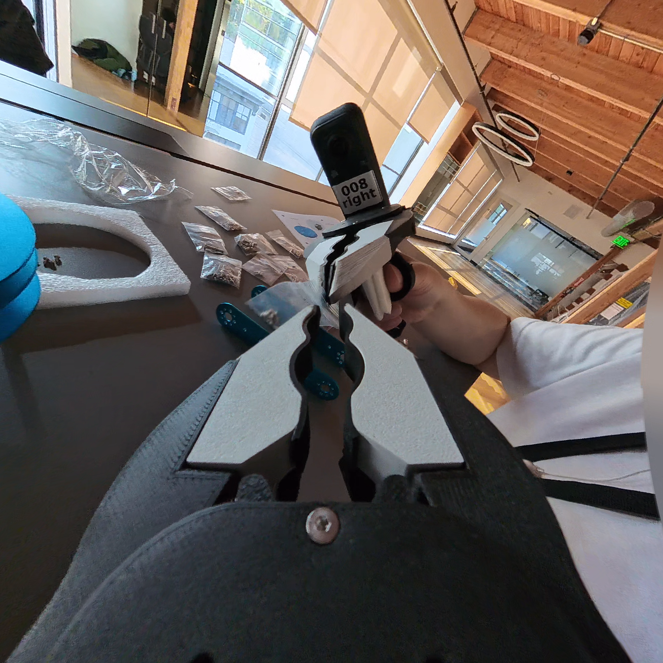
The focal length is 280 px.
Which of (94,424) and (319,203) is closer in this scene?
(94,424)

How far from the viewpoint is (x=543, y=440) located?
270 mm

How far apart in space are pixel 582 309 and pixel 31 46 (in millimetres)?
5787

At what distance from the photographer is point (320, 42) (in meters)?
3.186

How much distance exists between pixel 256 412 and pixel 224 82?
13.970 ft

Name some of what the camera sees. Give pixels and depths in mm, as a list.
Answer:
- dark table (89, 376): 164 mm
- paper sheet (305, 226): 542 mm

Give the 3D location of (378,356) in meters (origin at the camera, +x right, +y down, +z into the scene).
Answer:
(0.016, 0.009, 0.096)

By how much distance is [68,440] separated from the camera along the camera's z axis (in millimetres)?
139

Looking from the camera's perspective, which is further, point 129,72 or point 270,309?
point 129,72

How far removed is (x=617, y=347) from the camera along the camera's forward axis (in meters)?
0.297

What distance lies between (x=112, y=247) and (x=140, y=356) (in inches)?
5.05

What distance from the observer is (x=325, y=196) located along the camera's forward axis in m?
0.839

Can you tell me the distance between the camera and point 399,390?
0.083m

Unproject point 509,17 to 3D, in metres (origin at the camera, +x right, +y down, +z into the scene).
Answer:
(2.406, -4.259, 3.768)

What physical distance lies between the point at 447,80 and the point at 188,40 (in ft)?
13.281

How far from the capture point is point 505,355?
38.1 cm

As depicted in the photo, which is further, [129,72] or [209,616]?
[129,72]

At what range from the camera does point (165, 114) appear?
10.657 ft
